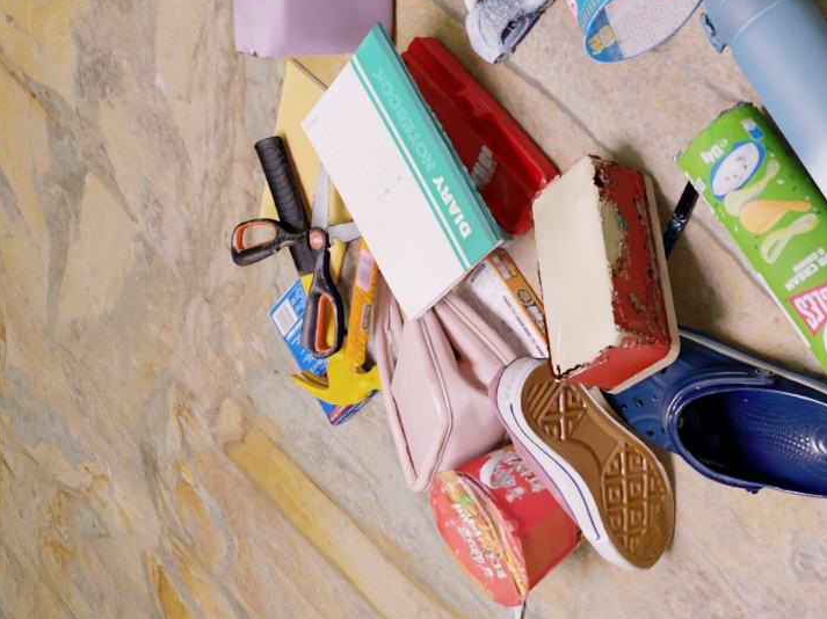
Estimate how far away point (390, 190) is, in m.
0.896
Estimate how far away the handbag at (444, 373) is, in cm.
103.1
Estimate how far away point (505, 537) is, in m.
0.918
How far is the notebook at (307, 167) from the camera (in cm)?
114.7
